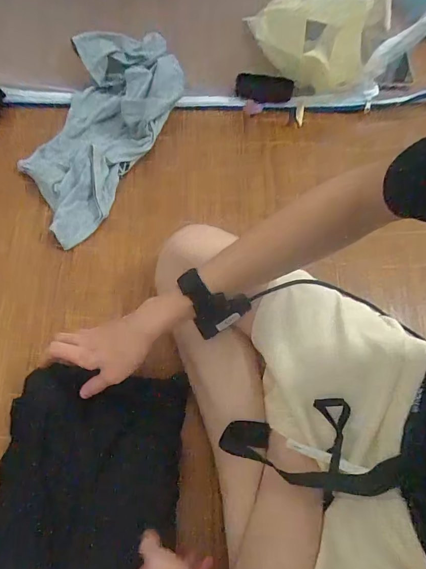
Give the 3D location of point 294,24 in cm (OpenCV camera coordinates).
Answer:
(11.9, -41.0, 70.4)

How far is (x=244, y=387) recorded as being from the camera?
463 mm

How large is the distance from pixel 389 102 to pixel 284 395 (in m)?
0.618

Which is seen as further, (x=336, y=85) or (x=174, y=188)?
(x=336, y=85)

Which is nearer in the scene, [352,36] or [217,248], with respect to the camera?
[217,248]

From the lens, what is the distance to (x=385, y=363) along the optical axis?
0.446m

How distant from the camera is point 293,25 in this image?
70.5 cm

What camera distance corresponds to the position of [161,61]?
0.696m

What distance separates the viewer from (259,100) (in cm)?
76.4

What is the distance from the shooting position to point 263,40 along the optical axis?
70.3cm

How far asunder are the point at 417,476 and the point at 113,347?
33.7cm

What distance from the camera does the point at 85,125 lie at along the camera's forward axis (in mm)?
662

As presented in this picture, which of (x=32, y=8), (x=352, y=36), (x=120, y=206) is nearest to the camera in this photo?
(x=120, y=206)

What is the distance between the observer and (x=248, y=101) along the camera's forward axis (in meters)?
0.765

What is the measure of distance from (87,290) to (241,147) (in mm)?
418

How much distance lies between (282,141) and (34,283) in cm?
54.4

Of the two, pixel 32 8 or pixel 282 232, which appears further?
pixel 32 8

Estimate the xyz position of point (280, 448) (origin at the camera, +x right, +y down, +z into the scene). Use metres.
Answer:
(0.081, 0.208, 0.422)

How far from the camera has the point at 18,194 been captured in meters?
0.597

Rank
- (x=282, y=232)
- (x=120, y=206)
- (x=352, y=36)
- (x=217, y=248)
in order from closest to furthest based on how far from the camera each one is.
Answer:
(x=282, y=232), (x=217, y=248), (x=120, y=206), (x=352, y=36)

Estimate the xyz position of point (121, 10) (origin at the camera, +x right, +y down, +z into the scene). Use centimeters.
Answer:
(-27.4, -73.0, 110.4)

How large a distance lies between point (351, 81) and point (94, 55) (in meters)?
0.463

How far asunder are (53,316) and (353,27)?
692 mm
